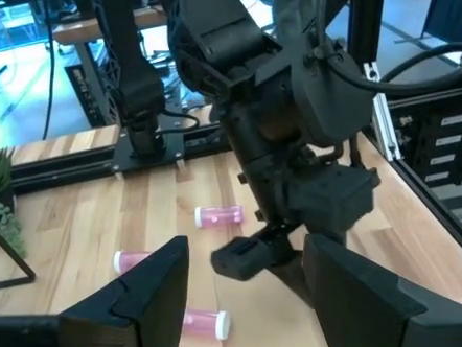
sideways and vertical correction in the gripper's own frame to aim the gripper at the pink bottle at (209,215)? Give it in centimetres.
It's 1.8 cm to the left and 13.1 cm down in the gripper's frame.
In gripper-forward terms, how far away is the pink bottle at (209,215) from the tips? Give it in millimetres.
320 mm or so.
